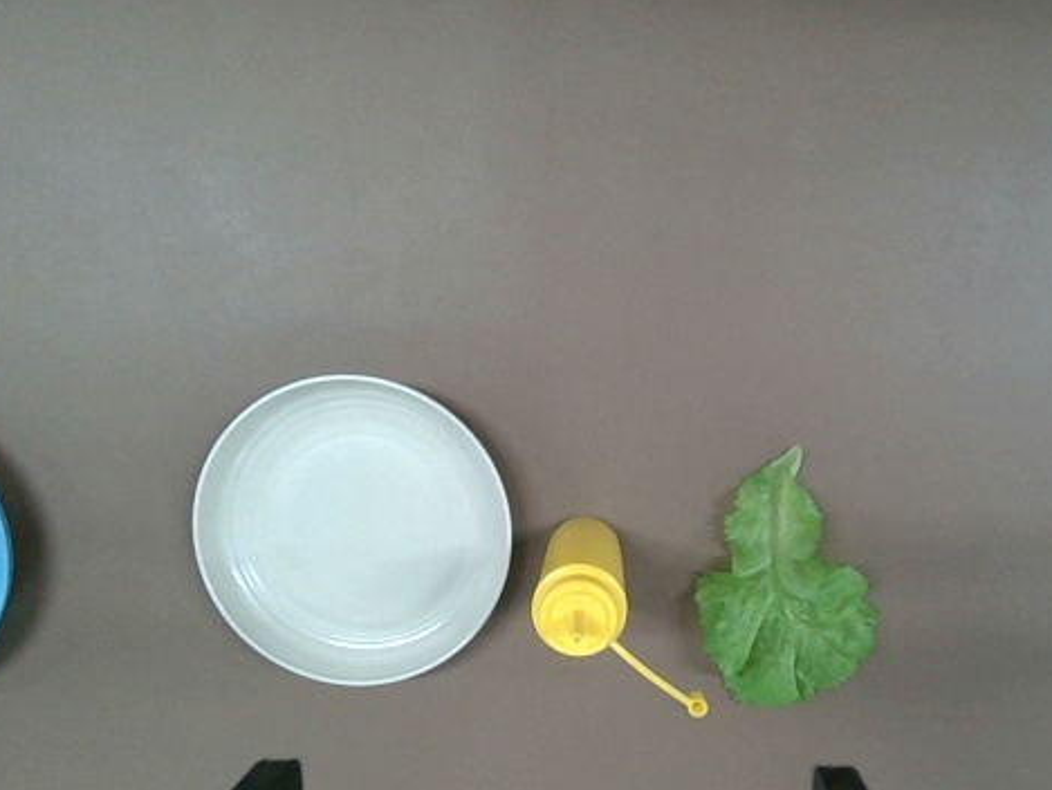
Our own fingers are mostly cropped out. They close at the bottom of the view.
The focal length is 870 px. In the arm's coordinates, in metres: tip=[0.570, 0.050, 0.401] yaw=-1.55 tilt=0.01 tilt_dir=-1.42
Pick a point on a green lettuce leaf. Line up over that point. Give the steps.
Green lettuce leaf: at (788, 618)
Spot straight below the gripper: (592, 491)
Gap right in the image ≈ 0.127 m
Gap up in the image ≈ -0.086 m
Image right, in the arm's axes = (cos(yaw), sin(yaw)) = (cos(-1.55), sin(-1.55)) = (0.021, -1.000)
Image up, in the arm's axes = (-sin(yaw), cos(yaw)) = (1.000, 0.021)
Move = gap right × image right + gap up × image up = 0.127 × (0.021, -1.000) + (-0.086) × (1.000, 0.021) = (-0.083, -0.129) m
Target = tip + move = (0.570, 0.050) + (-0.083, -0.129) = (0.487, -0.079) m
Length of the move = √((-0.083)² + (-0.129)²) = 0.153 m
Lined up to begin with (within 0.02 m)? 0.153 ≥ 0.02, so no
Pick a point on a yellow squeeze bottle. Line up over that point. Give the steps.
Yellow squeeze bottle: at (579, 602)
Spot straight below the gripper: (592, 491)
Gap right in the image ≈ -0.005 m
Gap up in the image ≈ -0.034 m
Image right, in the arm's axes = (cos(yaw), sin(yaw)) = (cos(-1.55), sin(-1.55)) = (0.021, -1.000)
Image up, in the arm's axes = (-sin(yaw), cos(yaw)) = (1.000, 0.021)
Move = gap right × image right + gap up × image up = -0.005 × (0.021, -1.000) + (-0.034) × (1.000, 0.021) = (-0.034, 0.004) m
Target = tip + move = (0.570, 0.050) + (-0.034, 0.004) = (0.536, 0.054) m
Length of the move = √((-0.034)² + 0.004²) = 0.034 m
Lined up to begin with (within 0.02 m)? 0.034 ≥ 0.02, so no
